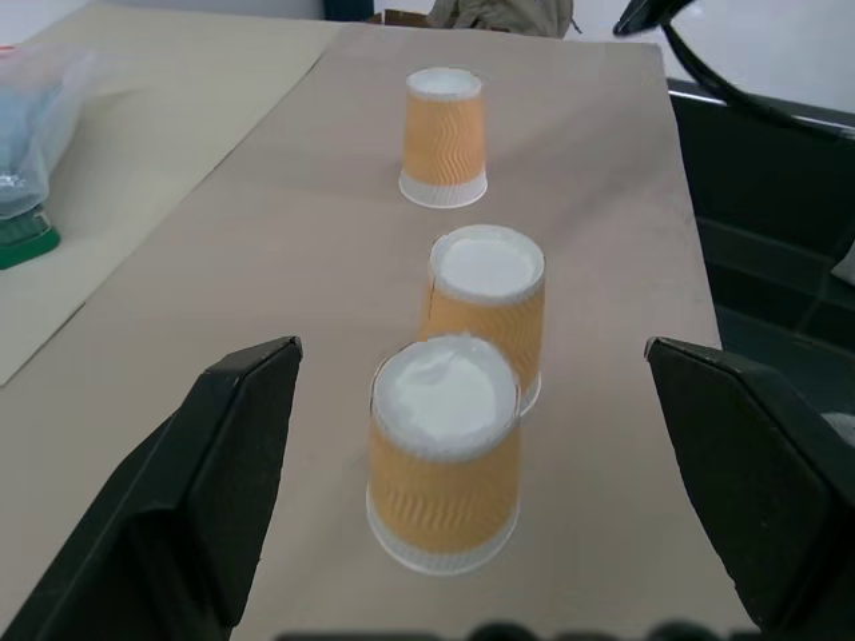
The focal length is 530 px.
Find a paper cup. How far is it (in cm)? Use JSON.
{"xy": [444, 174], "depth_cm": 38.6}
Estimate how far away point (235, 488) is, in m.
0.070
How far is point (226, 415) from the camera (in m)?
0.070
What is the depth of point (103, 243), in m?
0.377
